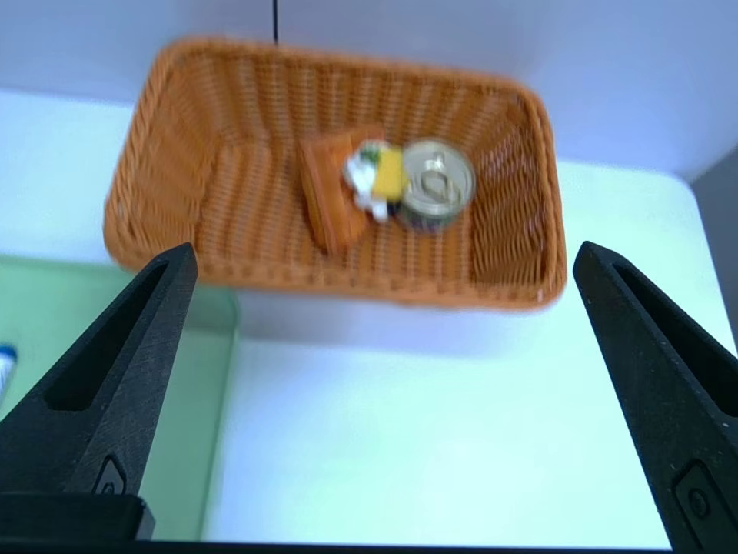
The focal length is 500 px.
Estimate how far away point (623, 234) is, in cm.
44.8
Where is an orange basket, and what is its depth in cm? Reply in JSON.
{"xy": [167, 200], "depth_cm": 36.2}
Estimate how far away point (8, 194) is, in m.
0.404
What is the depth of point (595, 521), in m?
0.341
